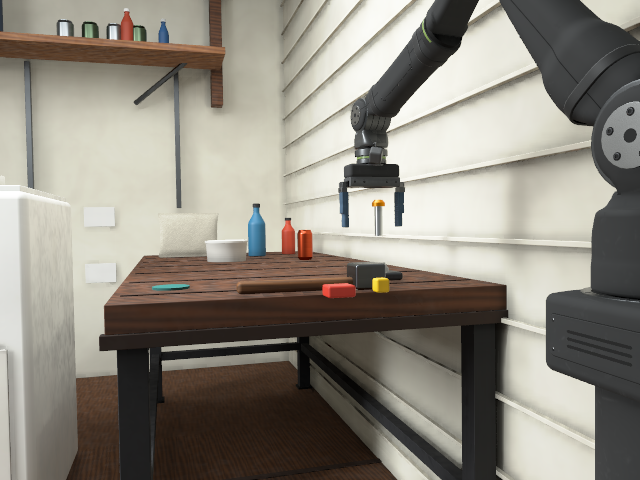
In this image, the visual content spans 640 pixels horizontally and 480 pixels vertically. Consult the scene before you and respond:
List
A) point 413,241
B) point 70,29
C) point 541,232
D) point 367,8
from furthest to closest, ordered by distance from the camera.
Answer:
point 70,29, point 367,8, point 413,241, point 541,232

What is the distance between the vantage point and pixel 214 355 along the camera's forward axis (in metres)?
3.010

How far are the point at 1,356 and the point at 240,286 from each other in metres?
0.798

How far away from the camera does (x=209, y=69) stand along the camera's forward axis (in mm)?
3483

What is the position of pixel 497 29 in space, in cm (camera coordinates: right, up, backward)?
(43.2, 51.3, -134.5)

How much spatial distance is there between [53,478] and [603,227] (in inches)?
72.91

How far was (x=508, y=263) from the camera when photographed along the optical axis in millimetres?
1323

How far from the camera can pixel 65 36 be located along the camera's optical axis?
2949 mm

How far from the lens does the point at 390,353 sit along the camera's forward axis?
204.4 cm

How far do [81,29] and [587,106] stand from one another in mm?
3468

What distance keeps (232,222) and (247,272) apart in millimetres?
1913

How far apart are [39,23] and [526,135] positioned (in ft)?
10.445

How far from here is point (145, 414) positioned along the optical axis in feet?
3.718

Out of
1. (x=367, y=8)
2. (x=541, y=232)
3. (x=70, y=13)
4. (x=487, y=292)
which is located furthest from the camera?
(x=70, y=13)

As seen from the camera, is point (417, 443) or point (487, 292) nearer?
point (487, 292)

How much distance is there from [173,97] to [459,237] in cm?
259.7

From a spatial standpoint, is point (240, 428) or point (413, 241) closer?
point (413, 241)

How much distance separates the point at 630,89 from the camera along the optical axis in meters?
0.580

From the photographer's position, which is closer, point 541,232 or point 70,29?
point 541,232

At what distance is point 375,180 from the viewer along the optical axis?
1.156 meters

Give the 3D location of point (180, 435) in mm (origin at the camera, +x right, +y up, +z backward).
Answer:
(-623, -873, -2467)

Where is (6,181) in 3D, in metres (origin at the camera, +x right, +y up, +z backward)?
(-1.874, 0.350, -3.302)

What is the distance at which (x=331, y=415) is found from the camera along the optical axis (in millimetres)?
2694
